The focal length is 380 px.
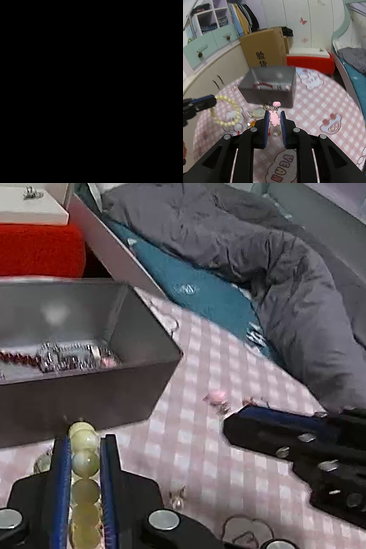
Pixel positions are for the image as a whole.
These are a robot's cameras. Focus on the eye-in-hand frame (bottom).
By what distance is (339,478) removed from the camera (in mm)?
138

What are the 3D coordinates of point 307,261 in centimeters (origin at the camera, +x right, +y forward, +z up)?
(39.0, 108.4, 30.5)

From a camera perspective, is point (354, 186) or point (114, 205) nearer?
point (114, 205)

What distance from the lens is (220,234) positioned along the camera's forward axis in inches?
50.62

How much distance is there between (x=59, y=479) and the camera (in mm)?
91

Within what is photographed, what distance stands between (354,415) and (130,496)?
0.564 feet

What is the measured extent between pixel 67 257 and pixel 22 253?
7.57 inches

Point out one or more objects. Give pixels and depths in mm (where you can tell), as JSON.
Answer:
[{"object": "bed", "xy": [268, 268], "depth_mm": 1212}, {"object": "red bead bracelet", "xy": [3, 357]}, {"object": "pale green bead bracelet", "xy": [84, 496]}, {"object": "grey metal box", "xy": [65, 397], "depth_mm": 220}, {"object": "silver watch", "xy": [74, 354], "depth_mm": 310}]

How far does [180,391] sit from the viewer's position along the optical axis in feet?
1.116

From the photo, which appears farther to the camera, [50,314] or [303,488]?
[303,488]

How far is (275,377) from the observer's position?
16.79 inches

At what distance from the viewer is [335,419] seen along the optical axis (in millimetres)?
210

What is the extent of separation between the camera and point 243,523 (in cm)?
26.5

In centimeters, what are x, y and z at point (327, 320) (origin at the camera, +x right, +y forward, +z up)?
(38.1, 93.2, 11.0)

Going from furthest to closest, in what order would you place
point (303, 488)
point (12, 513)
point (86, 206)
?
point (86, 206)
point (303, 488)
point (12, 513)

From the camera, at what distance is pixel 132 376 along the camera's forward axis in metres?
0.243

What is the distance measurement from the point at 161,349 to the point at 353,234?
6.142ft

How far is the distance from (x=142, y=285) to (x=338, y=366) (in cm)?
66.2
